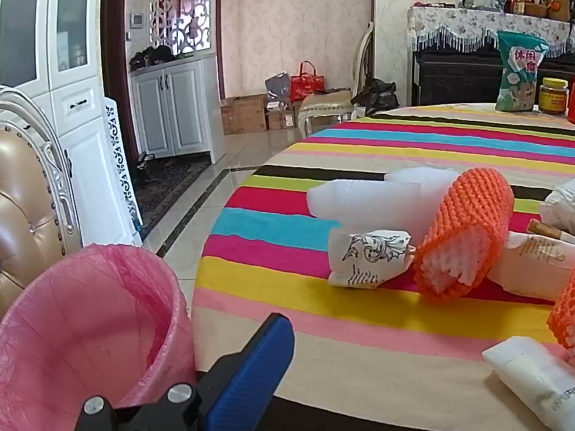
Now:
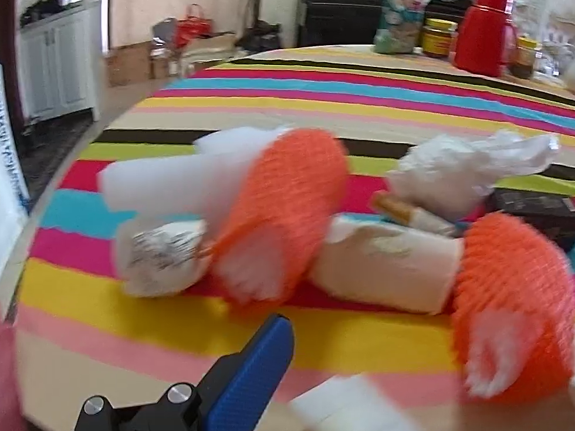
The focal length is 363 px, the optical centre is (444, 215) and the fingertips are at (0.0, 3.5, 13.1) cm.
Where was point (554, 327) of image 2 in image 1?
out of view
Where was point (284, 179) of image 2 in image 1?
[476, 200]
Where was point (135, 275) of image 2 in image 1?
[345, 267]
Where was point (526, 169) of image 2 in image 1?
out of view
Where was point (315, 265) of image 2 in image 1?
[495, 265]
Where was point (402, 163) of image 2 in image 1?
[550, 198]
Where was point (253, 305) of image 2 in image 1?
[445, 293]
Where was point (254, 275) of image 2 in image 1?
[456, 267]
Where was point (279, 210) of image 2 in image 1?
[478, 219]
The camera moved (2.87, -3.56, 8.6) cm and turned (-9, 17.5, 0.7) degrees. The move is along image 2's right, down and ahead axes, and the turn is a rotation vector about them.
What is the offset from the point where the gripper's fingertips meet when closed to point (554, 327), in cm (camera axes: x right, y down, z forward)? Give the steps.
Same point in image 1: out of view, so can't triangulate
Estimated depth: about 15.7 cm
Right of the camera: about 5.1 cm
Down from the camera: about 5.2 cm
From the fingertips = (right, down, depth) - fingertips = (5.1, 5.2, 15.7) - (0.0, 3.5, 13.1) = (5.1, 1.7, 2.6) cm
Would closing now pinch that exact spot? no
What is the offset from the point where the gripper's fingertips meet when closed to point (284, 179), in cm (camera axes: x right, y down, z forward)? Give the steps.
Same point in image 1: (476, 200)
Lens distortion: too large to triangulate
Estimated depth: about 18.4 cm
Right of the camera: about -8.7 cm
Down from the camera: about -2.0 cm
From the fingertips = (right, down, depth) - fingertips = (-8.7, -2.0, 18.4) - (0.0, 3.5, 13.1) = (-8.7, -5.5, 5.3) cm
Would closing now pinch that exact spot? no
